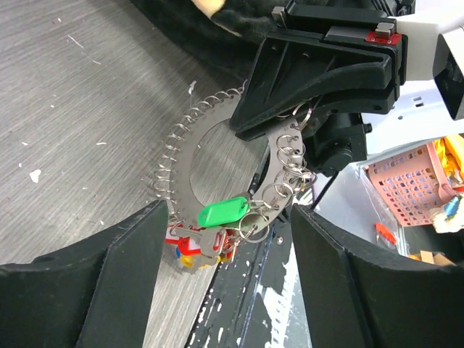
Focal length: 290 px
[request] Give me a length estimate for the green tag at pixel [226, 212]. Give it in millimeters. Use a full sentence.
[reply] The length of the green tag at pixel [226, 212] is about 42 millimeters.
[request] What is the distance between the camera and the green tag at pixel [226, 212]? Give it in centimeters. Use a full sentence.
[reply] The green tag at pixel [226, 212] appears at a camera distance of 21.3 centimeters.
